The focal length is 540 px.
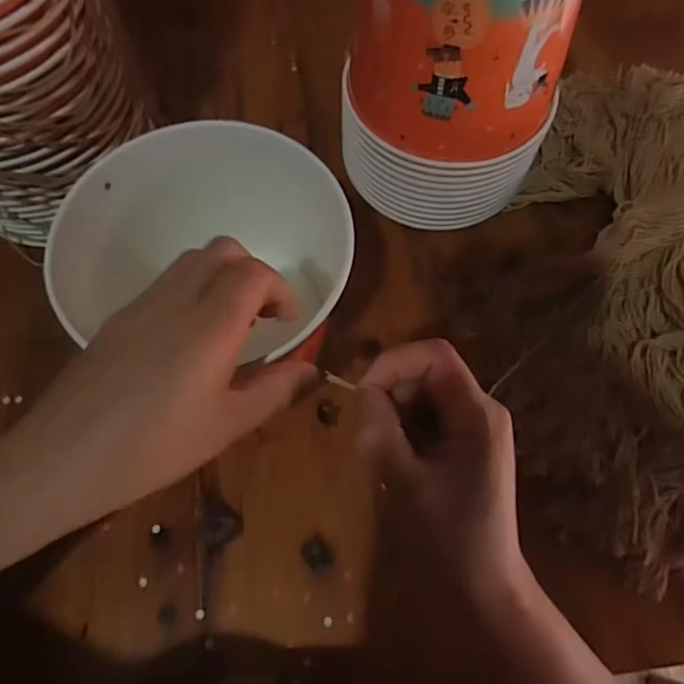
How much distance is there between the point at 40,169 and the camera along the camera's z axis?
0.363 meters

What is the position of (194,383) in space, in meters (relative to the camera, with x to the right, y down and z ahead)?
(-0.058, 0.015, 0.216)

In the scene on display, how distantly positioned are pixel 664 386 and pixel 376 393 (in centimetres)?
20.8

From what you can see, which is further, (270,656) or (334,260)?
(334,260)

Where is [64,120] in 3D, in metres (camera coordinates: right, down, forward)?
(-0.181, -0.146, 0.346)

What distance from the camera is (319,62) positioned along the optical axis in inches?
20.13

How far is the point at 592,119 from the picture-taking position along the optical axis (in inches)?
18.52

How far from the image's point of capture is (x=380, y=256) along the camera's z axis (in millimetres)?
440

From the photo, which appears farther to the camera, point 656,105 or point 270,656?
point 656,105

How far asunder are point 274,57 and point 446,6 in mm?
285

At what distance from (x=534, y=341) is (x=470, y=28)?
0.214 meters

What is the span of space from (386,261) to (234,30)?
11.78 inches

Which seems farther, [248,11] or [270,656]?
[248,11]

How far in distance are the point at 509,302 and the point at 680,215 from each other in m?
0.131

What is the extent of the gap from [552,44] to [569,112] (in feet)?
0.602

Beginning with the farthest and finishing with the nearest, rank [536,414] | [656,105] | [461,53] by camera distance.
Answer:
[656,105]
[536,414]
[461,53]

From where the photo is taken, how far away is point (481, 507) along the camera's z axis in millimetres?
237

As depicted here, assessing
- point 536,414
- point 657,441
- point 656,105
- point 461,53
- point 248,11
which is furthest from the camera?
point 248,11

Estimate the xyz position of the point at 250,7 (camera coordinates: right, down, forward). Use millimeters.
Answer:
(-93, -346, 530)

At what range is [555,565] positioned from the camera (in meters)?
0.368

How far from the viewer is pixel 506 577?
252 mm

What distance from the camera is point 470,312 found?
1.354 feet

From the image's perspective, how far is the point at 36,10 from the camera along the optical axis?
0.957ft
